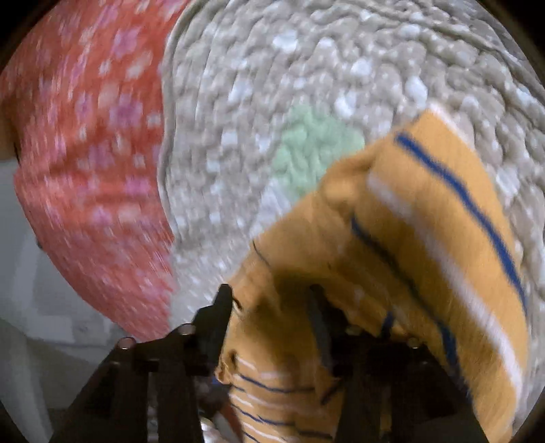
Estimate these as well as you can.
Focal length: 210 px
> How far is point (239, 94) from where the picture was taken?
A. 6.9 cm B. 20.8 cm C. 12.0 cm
C
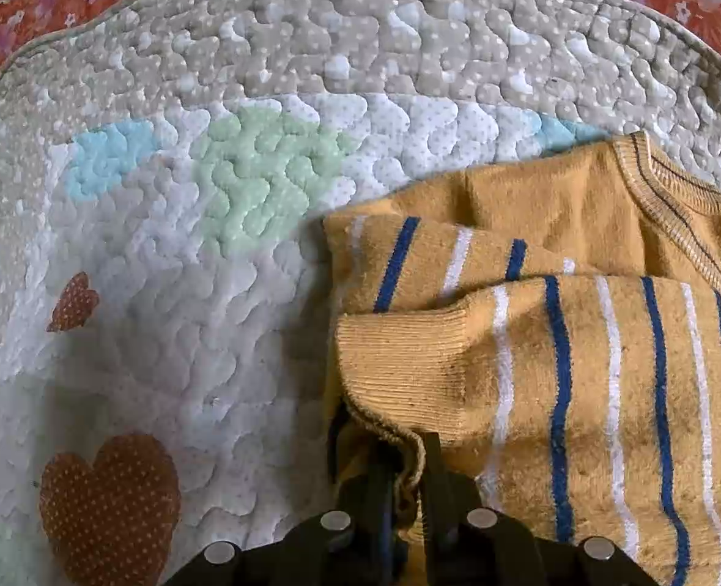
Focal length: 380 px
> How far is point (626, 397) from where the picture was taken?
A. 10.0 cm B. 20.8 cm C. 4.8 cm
A
